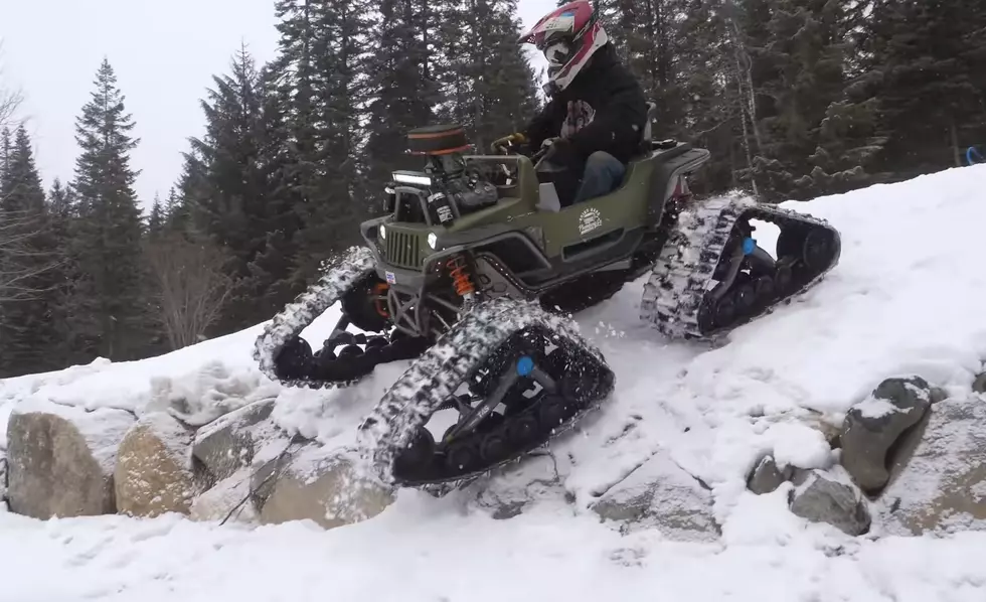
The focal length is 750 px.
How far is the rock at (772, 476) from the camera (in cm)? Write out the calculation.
Opposite edges: (772, 456), (752, 492)
Actual size ~ 19.9 cm
Size in pixels = sqrt((772 - 752)**2 + (492 - 456)**2) = 41 px
Distance from the camera = focal length * actual size / size in pixels = 750 * 19.9 / 41 = 364.0 cm
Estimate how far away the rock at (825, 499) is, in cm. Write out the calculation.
Opposite edges: (793, 490), (871, 518)
Actual size ~ 37.0 cm
Size in pixels = sqrt((871 - 793)**2 + (518 - 490)**2) = 83 px
Distance from the camera = focal length * actual size / size in pixels = 750 * 37.0 / 83 = 334.3 cm
